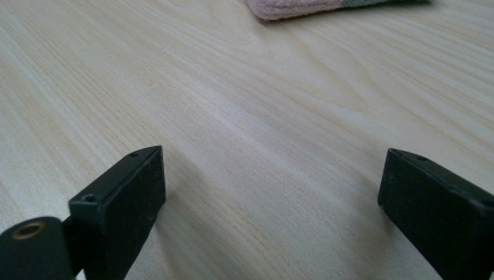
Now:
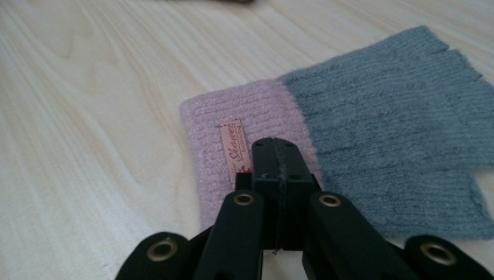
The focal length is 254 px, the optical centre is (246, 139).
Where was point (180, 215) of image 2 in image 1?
[214, 18]
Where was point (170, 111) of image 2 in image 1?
out of view
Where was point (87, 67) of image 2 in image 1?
out of view
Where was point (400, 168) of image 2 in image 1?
out of view
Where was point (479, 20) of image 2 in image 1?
out of view
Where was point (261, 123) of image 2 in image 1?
out of view
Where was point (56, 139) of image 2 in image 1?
out of view
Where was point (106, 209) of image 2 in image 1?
[152, 20]
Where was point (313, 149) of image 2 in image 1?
out of view
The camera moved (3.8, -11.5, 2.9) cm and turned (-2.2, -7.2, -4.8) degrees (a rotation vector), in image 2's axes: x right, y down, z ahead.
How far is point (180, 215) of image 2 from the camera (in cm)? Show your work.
In image 1: (214, 18)
Lens distortion: small
With the camera's turn undone = (214, 18) rotated by (2.2, 7.2, 4.8) degrees = (257, 6)
Shift in y = 6 - 215 = -209 px
Pixels from centre = 6 - 139 = -133 px
Depth = (focal length * move down - pixels from centre * move ahead) / shift = (254 * (-11.5) - (-133) * 2.9) / (-209) = (-2921 - (-385.7)) / (-209) = -2535.3 / (-209) = 12.1 cm
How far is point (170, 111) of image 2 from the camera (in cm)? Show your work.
In image 1: out of view, so can't triangulate
Depth by eye ≈ 14.6 cm
